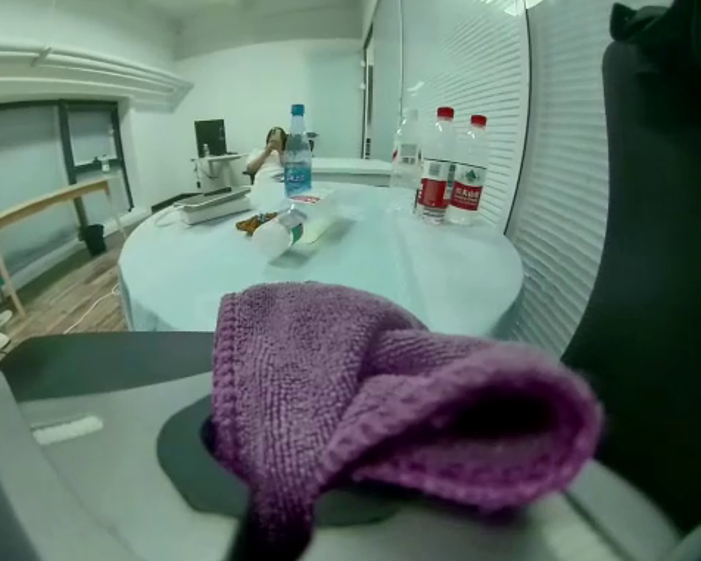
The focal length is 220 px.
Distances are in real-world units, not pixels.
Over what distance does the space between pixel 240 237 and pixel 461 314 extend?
31.5 cm

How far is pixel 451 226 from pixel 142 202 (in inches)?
153.24

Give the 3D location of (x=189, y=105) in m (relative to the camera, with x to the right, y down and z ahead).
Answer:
(-2.560, -2.859, 2.325)

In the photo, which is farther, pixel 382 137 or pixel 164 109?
pixel 164 109

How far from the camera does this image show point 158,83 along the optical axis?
5.523 ft

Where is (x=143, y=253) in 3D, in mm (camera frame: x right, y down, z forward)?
(-299, -30, 237)

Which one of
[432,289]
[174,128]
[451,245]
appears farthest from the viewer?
[174,128]

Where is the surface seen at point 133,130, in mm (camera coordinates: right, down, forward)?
(-3017, -2078, 1746)

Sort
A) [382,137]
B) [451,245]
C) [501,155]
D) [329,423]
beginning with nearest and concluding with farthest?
1. [329,423]
2. [451,245]
3. [501,155]
4. [382,137]

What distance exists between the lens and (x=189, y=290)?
0.194 m

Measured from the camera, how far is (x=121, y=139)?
1738 millimetres

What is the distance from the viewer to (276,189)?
64.4cm

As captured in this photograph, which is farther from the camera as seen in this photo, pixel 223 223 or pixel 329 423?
pixel 223 223

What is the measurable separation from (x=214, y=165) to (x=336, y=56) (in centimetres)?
250.0

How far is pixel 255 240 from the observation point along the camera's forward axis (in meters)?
0.241

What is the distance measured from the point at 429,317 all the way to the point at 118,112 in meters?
4.299

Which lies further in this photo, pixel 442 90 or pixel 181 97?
pixel 181 97

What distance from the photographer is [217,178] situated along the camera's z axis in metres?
2.658

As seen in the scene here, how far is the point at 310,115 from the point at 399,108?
222.4 centimetres

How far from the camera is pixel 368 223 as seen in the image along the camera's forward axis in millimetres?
414

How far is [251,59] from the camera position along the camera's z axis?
2.144 m

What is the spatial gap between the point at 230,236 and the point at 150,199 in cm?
374.7

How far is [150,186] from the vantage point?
7.777 ft
